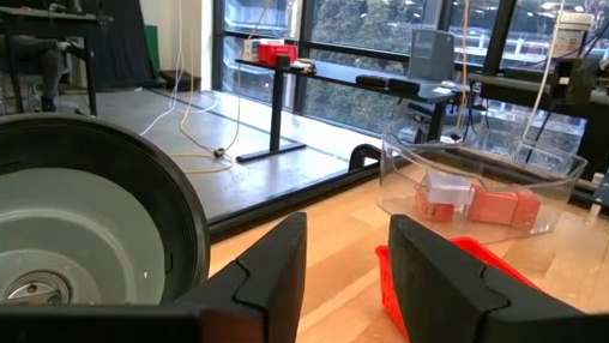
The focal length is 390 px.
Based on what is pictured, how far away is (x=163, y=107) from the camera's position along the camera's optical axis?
451.9 cm

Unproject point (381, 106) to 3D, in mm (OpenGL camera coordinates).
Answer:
(799, 675, -3982)

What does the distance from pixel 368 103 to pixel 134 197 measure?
4023 mm

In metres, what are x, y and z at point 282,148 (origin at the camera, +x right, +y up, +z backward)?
(-0.201, 0.215, -3.558)

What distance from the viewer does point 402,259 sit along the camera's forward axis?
0.306ft

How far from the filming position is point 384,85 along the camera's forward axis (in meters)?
2.135

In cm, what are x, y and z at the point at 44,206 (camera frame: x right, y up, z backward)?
(-13.0, -1.8, -19.5)

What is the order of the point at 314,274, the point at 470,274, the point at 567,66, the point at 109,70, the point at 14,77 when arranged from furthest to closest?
the point at 109,70 → the point at 14,77 → the point at 567,66 → the point at 314,274 → the point at 470,274

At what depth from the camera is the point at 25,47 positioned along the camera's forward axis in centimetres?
293.0

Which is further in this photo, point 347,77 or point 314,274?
point 347,77

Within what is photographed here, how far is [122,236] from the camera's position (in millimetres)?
213

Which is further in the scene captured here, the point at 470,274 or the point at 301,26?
the point at 301,26

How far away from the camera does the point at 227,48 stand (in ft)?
17.159

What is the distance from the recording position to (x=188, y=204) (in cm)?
18.8

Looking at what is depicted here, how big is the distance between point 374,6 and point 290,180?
2.056 metres

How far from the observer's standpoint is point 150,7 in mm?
5239

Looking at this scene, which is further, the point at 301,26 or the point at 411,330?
the point at 301,26

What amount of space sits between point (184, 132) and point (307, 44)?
1753mm

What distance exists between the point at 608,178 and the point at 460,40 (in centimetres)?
289.9

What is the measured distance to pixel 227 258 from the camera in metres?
0.419

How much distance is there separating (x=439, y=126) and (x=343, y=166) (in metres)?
1.132

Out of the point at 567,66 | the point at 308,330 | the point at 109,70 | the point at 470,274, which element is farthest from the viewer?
the point at 109,70

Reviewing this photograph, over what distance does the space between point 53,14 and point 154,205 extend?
3.165 m
